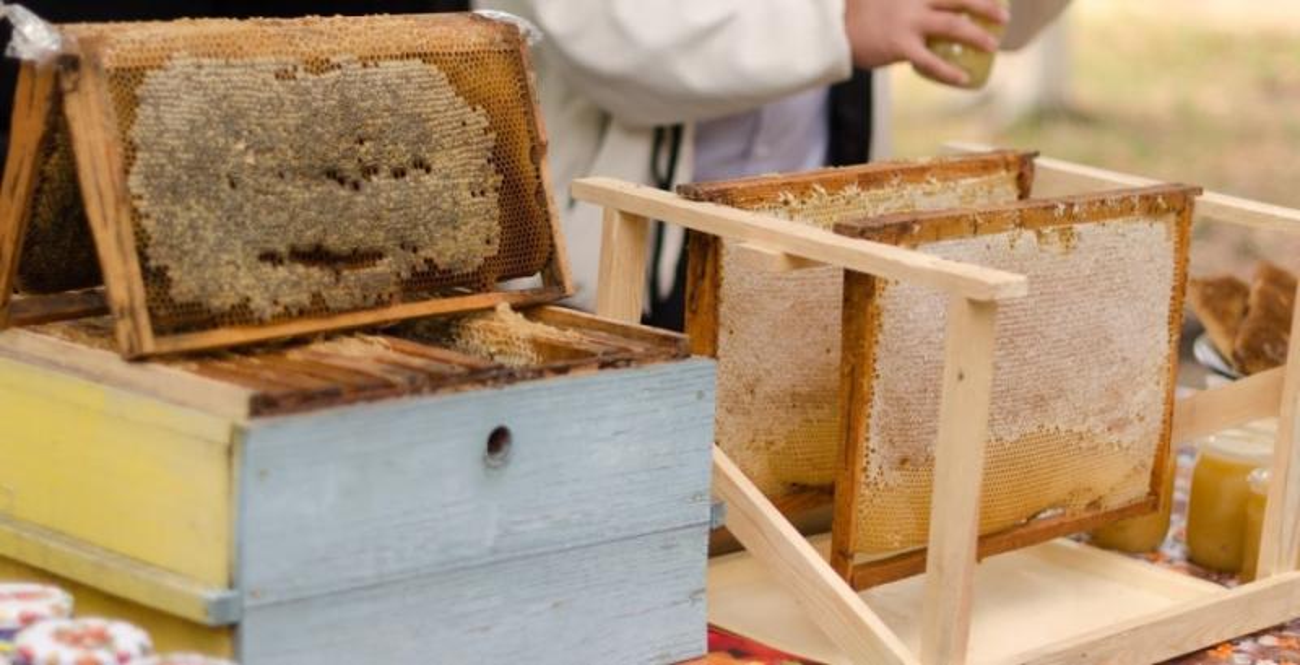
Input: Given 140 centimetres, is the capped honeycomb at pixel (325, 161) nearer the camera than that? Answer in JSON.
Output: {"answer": false}
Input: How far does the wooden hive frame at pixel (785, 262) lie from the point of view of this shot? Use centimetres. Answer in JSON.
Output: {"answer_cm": 265}
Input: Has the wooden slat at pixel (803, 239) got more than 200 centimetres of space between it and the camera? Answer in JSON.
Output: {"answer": true}
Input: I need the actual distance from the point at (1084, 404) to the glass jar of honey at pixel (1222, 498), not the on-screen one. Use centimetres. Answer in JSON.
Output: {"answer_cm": 29}
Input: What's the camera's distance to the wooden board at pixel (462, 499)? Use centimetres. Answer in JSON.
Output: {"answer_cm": 239}
